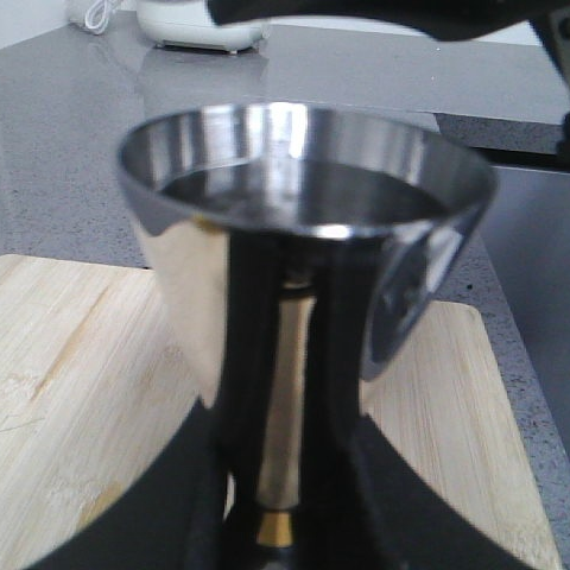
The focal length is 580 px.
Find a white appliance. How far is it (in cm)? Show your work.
Pixel: (172, 23)
Edges: (138, 18), (267, 31)
Size in pixels = √((267 - 138)² + (31 - 18)²) = 130 px
Actual size ≈ 20.6 cm
Depth = focal length · actual size / size in pixels = 580 · 20.6 / 130 = 91.9 cm
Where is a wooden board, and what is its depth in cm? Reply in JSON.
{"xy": [45, 386], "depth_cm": 25.6}
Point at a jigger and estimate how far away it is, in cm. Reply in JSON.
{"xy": [222, 189], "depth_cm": 11.8}
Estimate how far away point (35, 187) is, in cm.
47.3
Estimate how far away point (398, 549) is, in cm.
6.5
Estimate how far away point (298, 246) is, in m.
0.07
